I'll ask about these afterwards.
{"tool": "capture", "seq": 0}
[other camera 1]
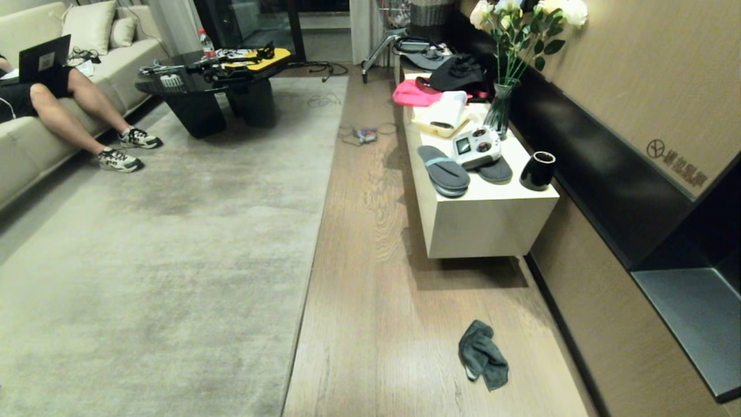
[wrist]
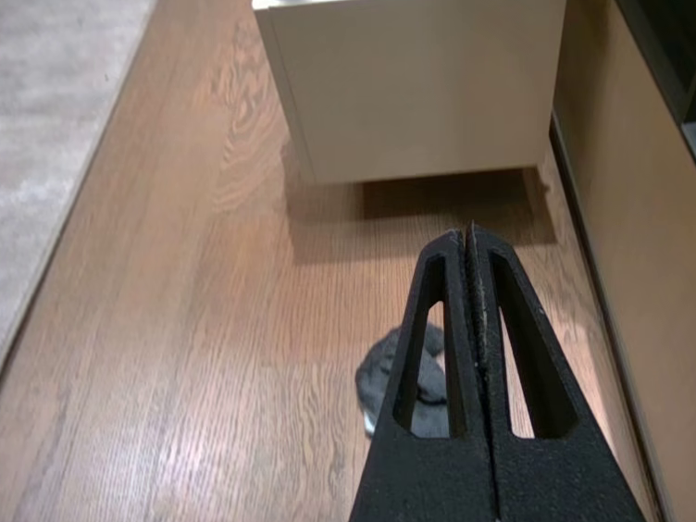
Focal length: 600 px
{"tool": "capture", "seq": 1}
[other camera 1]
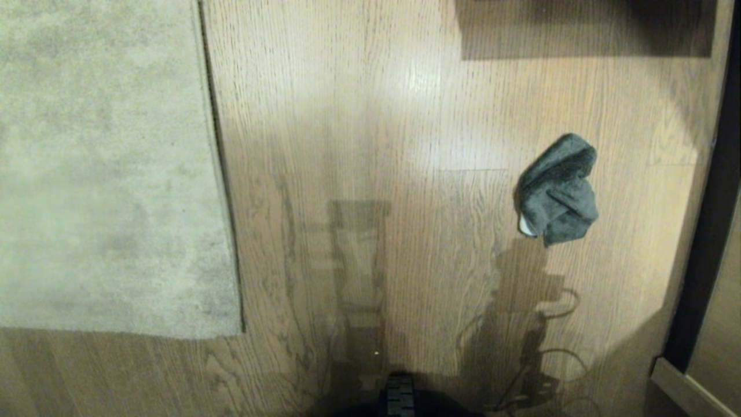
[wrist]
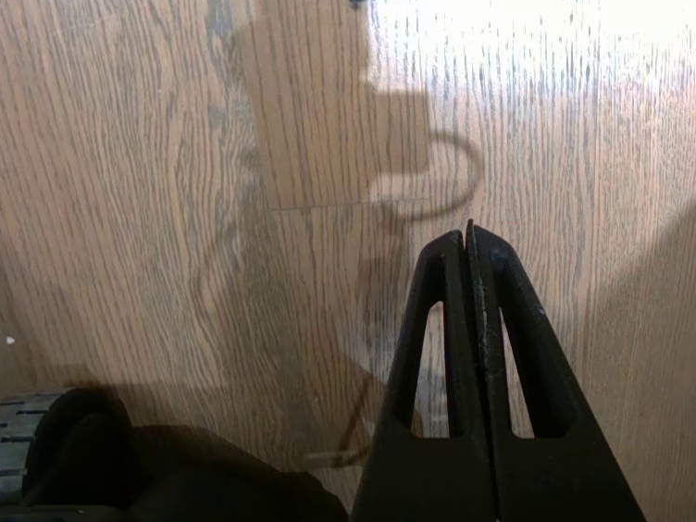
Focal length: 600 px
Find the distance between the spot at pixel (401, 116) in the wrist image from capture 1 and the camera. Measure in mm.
440 mm
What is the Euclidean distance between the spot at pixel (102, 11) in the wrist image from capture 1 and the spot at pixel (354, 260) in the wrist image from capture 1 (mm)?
252 mm
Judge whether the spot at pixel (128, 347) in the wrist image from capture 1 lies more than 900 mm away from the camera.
No
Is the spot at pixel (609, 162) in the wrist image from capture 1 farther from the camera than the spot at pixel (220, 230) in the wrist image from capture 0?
No
